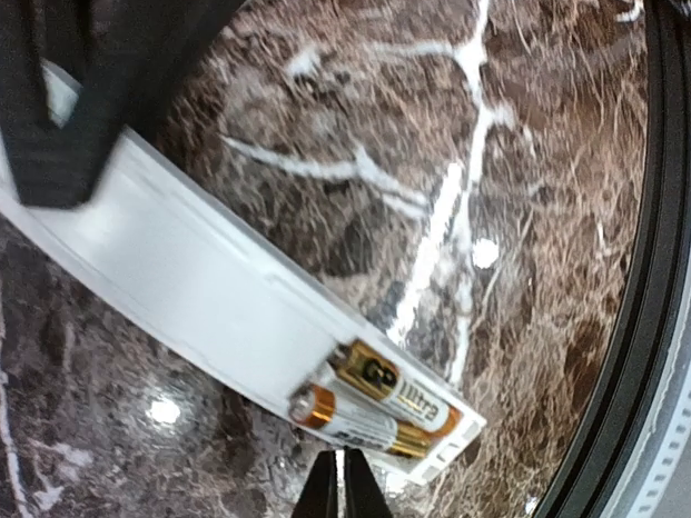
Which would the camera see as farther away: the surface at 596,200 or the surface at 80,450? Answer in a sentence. I'd go with the surface at 596,200.
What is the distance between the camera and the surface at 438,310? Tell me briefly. About 127 millimeters.
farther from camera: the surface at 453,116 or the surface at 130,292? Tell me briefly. Looks like the surface at 453,116.
